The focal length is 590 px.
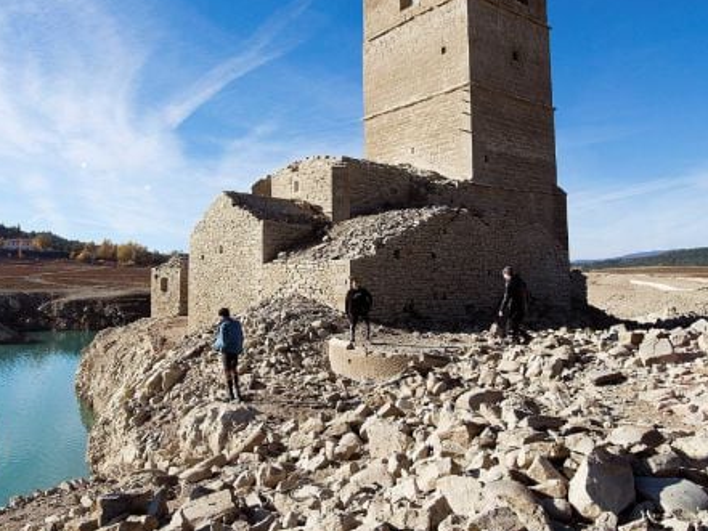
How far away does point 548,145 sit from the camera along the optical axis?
71.9ft

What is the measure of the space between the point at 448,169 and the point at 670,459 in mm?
16480

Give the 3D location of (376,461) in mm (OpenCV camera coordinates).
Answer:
(158, 1587, 4913)

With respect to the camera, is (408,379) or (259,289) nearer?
(408,379)

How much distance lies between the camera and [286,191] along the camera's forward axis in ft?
57.1

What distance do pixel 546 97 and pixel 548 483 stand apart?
2027cm

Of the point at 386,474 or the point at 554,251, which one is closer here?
the point at 386,474

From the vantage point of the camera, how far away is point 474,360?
26.4 feet

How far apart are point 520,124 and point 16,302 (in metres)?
35.0

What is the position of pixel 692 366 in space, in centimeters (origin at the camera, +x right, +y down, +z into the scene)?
(323, 96, 623)

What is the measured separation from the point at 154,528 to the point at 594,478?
117 inches

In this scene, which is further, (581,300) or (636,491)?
(581,300)

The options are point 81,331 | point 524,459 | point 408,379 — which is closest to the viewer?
point 524,459

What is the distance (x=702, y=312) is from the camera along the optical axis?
22197 mm

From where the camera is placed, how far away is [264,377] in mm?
9307

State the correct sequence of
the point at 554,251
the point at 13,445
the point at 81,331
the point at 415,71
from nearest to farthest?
the point at 13,445 < the point at 554,251 < the point at 415,71 < the point at 81,331

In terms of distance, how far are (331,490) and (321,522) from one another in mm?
750

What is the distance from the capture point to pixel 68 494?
6980 mm

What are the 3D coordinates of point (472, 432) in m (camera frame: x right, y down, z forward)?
(0.89, 1.28, 4.77)

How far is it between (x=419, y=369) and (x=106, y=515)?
15.3 feet

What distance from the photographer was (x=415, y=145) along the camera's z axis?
20795mm

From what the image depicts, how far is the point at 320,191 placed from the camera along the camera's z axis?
1615 centimetres

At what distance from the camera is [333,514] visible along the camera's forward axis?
3.95m
